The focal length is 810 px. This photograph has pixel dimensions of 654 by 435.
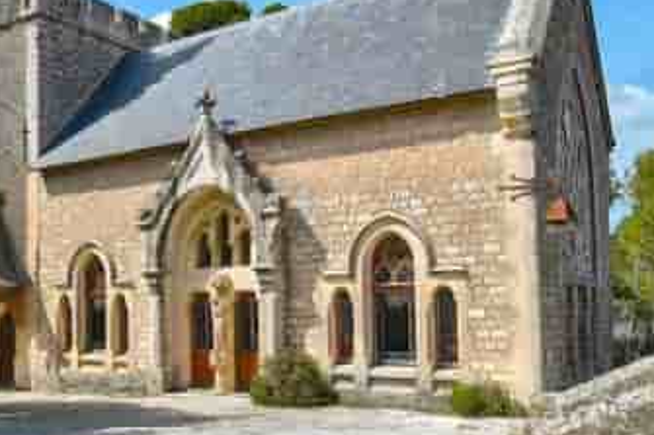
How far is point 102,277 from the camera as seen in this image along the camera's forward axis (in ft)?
62.4

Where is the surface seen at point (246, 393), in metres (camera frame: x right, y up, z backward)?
(-1.69, -3.70, -16.82)

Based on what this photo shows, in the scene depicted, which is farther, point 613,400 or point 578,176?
point 578,176

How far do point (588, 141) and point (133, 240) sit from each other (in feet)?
33.6

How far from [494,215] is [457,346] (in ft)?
7.65

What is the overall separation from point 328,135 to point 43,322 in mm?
8882

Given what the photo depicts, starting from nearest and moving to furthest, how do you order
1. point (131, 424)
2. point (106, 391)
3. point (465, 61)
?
point (131, 424)
point (465, 61)
point (106, 391)

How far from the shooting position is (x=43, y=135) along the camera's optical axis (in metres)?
19.9

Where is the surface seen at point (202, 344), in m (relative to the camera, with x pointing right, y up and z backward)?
(-2.81, -2.86, -17.84)

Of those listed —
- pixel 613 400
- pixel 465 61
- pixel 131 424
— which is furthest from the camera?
pixel 465 61

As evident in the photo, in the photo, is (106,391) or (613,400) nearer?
(613,400)

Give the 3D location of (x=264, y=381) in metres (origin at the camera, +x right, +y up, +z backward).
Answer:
(-1.19, -3.10, -15.14)

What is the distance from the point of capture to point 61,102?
20.6m

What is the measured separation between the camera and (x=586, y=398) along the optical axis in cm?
782

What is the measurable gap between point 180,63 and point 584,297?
36.5 ft

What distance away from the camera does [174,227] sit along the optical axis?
56.6 ft

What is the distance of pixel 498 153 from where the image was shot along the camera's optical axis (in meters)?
14.3

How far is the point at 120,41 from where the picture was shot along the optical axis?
2294cm

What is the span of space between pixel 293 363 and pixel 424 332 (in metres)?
2.50

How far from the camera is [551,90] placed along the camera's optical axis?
600 inches

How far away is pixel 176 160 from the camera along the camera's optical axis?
17.4 metres

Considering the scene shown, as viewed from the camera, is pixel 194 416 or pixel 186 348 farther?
pixel 186 348

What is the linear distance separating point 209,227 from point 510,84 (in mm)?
6974
